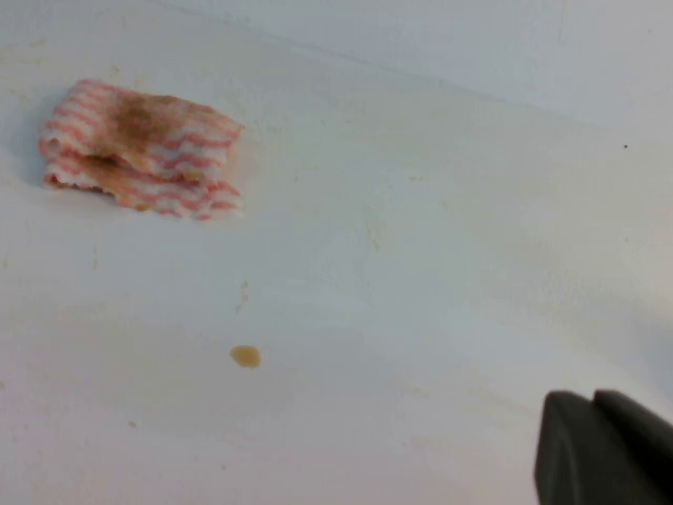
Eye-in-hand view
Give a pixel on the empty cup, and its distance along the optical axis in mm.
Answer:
This image doesn't seem to have an empty cup in it.
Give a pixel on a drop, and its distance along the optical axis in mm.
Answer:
(244,357), 305 mm
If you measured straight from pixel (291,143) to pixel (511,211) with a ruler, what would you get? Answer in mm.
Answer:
Just about 164 mm.
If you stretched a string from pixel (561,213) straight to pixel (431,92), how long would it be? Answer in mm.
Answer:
About 167 mm, straight-line.
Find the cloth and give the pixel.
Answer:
(140,147)
